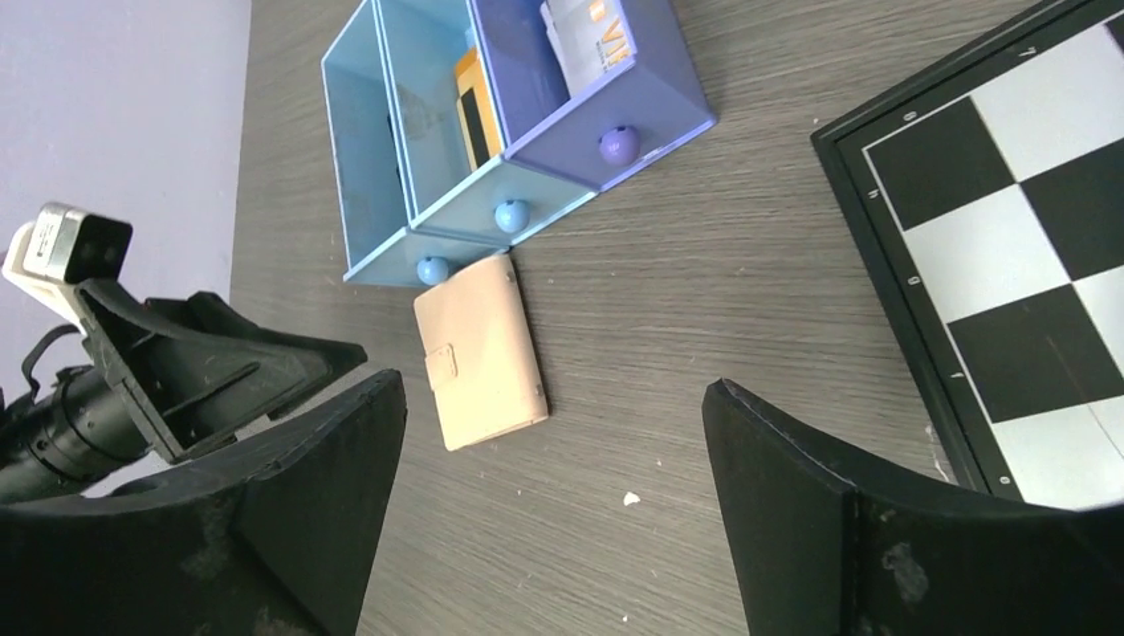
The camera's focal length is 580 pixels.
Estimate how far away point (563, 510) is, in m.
0.33
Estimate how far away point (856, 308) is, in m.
0.23
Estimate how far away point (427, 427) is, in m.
0.42
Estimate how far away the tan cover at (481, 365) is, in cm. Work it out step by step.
True size: about 10.5 cm
Endpoints: (458, 271), (498, 435)
Size in the image = sqrt((498 - 458)^2 + (435 - 271)^2) = 169 px
Distance from the camera = focal length * true size / size in the image = 580 * 10.5 / 169 = 36.0 cm
